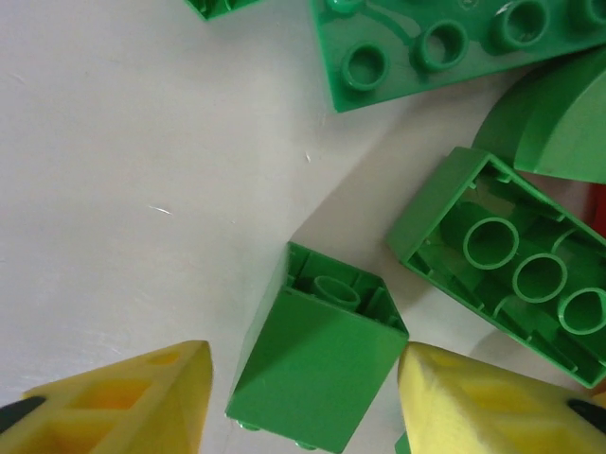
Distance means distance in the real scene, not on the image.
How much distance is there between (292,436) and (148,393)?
0.145 feet

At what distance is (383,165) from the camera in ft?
0.340

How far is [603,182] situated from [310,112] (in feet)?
0.221

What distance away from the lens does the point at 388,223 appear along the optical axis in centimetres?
10.8

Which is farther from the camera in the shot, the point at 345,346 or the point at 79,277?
the point at 79,277

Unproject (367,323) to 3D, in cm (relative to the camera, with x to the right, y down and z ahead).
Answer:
(1.5, 2.2, 8.4)

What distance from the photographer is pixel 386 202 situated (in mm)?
106

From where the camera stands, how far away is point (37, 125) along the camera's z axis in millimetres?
101

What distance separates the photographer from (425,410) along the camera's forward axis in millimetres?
75

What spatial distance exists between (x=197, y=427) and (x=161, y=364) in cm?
1.8

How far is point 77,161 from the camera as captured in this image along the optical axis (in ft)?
0.341

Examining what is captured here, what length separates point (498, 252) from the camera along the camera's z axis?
89 mm

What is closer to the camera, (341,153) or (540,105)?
(540,105)

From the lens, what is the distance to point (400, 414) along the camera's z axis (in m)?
0.127

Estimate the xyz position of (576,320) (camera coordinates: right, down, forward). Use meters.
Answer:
(0.070, 0.024, 0.094)

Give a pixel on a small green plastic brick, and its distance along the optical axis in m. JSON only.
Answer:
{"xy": [322, 355], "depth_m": 0.087}

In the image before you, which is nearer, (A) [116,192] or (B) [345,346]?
(B) [345,346]

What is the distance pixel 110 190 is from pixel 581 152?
0.115 meters
